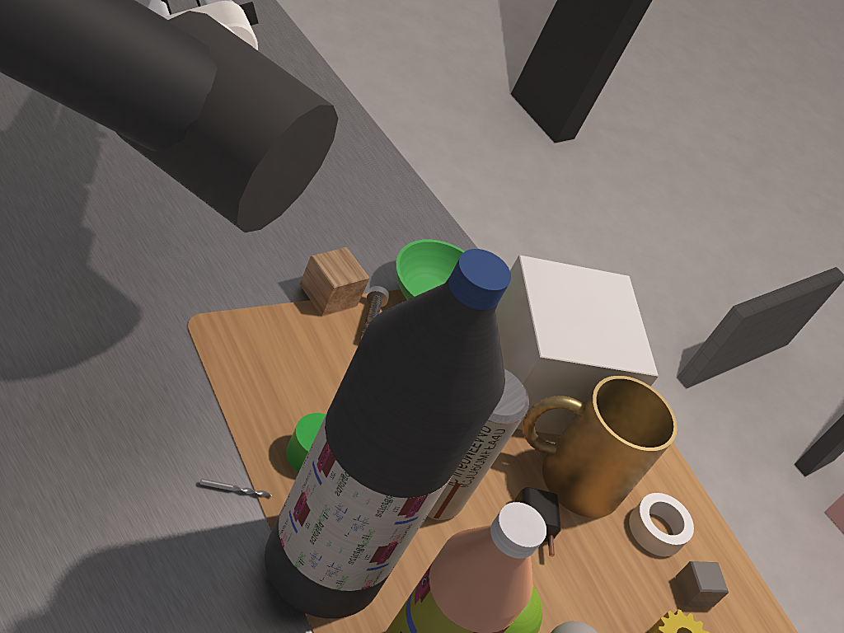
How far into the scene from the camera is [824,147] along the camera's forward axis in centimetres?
335.8

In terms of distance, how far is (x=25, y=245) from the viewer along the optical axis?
0.927 m

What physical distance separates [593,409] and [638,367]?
0.241ft

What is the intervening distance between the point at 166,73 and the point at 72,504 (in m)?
0.299

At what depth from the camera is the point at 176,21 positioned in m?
0.771

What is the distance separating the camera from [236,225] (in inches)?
31.00

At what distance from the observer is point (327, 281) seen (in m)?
0.964

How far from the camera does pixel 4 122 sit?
1.012 meters

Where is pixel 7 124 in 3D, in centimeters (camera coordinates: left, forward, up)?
(36.5, 101.1, 16.9)

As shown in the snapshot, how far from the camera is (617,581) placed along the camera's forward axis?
2.965 feet

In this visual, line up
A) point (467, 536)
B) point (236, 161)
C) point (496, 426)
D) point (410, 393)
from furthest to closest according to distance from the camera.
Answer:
1. point (496, 426)
2. point (236, 161)
3. point (467, 536)
4. point (410, 393)

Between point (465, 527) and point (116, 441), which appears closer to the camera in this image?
point (116, 441)

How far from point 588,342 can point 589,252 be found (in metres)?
1.738

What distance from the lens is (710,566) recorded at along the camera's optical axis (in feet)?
2.989

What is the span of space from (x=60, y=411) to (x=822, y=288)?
6.482 feet

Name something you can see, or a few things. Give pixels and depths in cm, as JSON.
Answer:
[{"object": "box", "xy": [569, 333], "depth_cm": 93.4}, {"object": "bottle", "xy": [391, 441], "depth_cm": 65.4}]

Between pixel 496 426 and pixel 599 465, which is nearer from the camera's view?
pixel 496 426

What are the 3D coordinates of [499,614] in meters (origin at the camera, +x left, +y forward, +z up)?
(-0.047, 0.686, -0.178)
